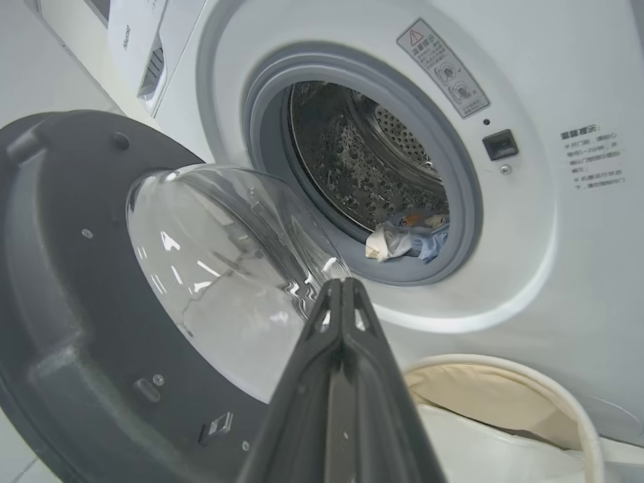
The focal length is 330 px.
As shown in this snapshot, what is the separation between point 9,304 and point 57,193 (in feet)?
0.249

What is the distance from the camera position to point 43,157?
227 mm

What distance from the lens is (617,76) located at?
6.84 inches

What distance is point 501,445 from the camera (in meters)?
0.454

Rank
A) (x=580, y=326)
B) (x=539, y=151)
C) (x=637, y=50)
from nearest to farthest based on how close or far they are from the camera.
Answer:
(x=637, y=50) < (x=539, y=151) < (x=580, y=326)

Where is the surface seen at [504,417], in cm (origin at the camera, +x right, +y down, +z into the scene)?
(25.8, 24.9, 44.8)

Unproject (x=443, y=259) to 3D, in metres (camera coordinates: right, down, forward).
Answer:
(0.148, 0.022, 0.397)

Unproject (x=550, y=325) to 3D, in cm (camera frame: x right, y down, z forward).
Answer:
(24.4, 9.1, 33.8)

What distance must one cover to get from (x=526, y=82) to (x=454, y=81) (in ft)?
0.191

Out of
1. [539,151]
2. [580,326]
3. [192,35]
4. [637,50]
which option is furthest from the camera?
[192,35]

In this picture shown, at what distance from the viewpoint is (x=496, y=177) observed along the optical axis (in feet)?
0.931

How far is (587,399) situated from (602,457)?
13.0 centimetres

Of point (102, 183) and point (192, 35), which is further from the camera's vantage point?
point (192, 35)

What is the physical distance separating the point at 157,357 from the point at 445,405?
0.464 meters

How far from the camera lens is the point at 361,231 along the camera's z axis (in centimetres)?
59.1

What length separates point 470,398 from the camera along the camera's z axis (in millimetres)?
474

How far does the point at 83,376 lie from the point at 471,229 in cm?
33.3

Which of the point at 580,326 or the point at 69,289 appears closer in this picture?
the point at 69,289

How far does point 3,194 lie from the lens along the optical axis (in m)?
0.207

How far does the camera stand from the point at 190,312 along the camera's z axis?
0.830ft

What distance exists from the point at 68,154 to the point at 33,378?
15.8 cm

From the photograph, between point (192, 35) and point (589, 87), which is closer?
point (589, 87)

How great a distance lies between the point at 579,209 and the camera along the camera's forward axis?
237 mm
